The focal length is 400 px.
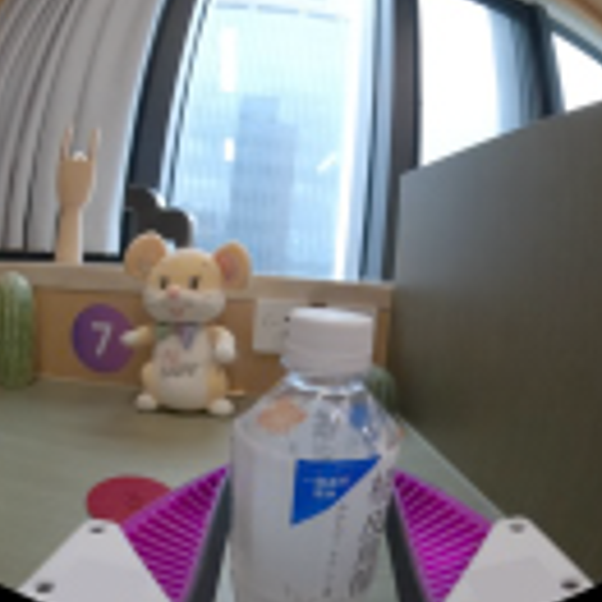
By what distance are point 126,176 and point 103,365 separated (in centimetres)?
65.9

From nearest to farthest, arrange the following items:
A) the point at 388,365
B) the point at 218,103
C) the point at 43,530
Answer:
the point at 43,530
the point at 388,365
the point at 218,103

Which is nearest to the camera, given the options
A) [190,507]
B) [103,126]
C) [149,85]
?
[190,507]

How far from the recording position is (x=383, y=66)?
4.057 ft

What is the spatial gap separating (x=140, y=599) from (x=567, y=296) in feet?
1.165

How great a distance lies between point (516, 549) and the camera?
0.078m

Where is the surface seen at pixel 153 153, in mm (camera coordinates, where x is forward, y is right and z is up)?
(1060, -425, 429)

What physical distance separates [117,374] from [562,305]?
64.8 cm

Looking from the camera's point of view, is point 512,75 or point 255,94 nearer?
point 255,94

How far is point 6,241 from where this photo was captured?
802 millimetres

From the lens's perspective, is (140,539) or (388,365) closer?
(140,539)

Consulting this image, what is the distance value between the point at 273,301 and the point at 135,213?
300mm

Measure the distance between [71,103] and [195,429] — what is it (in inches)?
34.75

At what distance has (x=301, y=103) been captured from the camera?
1.263m

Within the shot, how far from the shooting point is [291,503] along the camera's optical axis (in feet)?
0.393

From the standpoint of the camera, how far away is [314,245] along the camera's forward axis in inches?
52.63

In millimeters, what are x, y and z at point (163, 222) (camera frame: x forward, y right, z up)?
(673, -243, 139)

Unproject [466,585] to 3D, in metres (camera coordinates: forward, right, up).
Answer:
(0.069, 0.038, -0.065)

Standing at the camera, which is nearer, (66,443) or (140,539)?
(140,539)

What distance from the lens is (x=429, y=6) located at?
4.086ft

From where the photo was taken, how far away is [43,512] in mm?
265

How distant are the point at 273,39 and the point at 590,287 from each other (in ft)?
4.456

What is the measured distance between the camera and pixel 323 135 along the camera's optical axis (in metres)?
1.299
